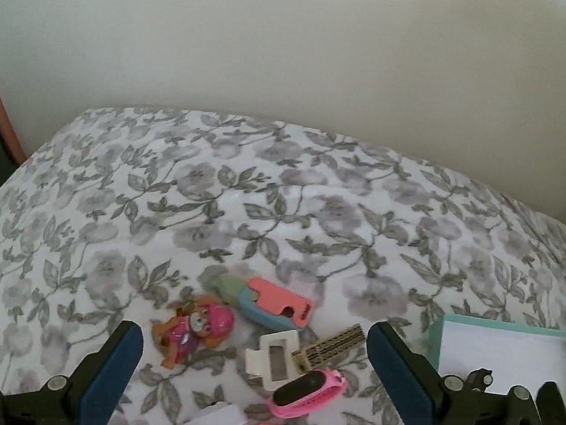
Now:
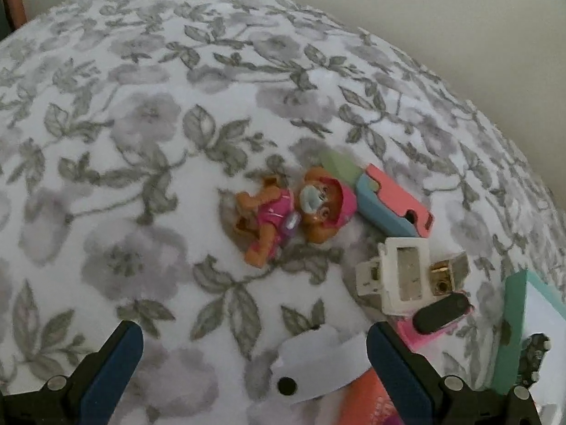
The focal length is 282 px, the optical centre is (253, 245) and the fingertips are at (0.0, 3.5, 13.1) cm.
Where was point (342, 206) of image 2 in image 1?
[217, 322]
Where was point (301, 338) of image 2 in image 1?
[203, 410]
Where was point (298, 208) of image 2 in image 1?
[190, 329]
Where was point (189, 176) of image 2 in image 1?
[133, 312]
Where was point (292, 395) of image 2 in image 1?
out of view
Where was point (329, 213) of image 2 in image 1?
[211, 328]
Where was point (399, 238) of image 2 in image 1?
[272, 334]
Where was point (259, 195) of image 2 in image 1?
[167, 324]
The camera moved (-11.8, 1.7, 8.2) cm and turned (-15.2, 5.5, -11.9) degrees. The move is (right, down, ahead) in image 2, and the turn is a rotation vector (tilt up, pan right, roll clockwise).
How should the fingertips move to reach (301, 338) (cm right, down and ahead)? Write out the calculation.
In image 1: (203, 410)
Lens distortion: too large to triangulate
Depth by eye ~ 15.9 cm
Right of the camera ~ 2.9 cm
Down from the camera ~ 5.5 cm
Offset = (right, down, depth) - fingertips = (2.9, 5.5, 15.9) - (0.0, 3.5, 13.1) = (2.9, 2.0, 2.8) cm
Would closing now pinch that exact spot? no
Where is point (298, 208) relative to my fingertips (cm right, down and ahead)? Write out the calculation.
In image 1: (190, 329)
Lens distortion: small
With the camera's turn undone = (190, 329) rotated by (15.2, -5.5, 11.9) degrees = (155, 236)
Shift in x = 155 - 298 = -143 px
Pixels from centre = 155 - 253 = -98 px
Depth = (focal length * move right - pixels from centre * move ahead) / shift = (282 * (-11.8) - (-98) * 8.2) / (-143) = (-3327.6 - (-803.6)) / (-143) = -2524 / (-143) = 17.7 cm
Right of the camera = (x - centre x) * depth / focal length = (298 - 253) * 17.7 / 282 = 2.8 cm
Down from the camera = (y - centre y) * depth / focal length = (208 - 245) * 17.7 / 282 = -2.3 cm
Offset = (right, down, depth) - fingertips = (2.8, -2.3, 17.7) - (0.0, 3.5, 13.1) = (2.8, -5.8, 4.6) cm
Would closing now pinch that exact spot? no
